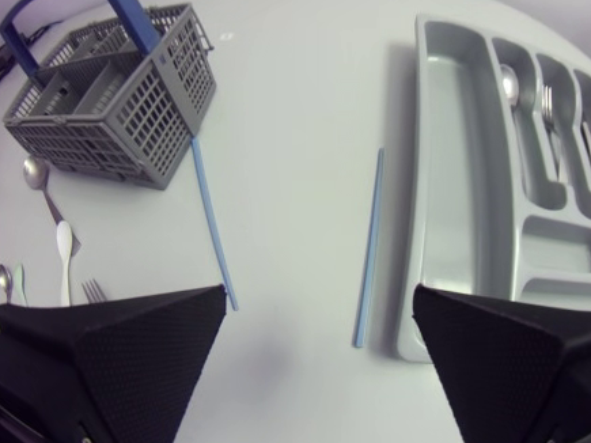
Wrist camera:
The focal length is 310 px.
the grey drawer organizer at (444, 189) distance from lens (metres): 0.256
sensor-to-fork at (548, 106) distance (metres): 0.272
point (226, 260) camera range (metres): 0.255
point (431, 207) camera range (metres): 0.251
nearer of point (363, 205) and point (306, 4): point (363, 205)
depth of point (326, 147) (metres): 0.286
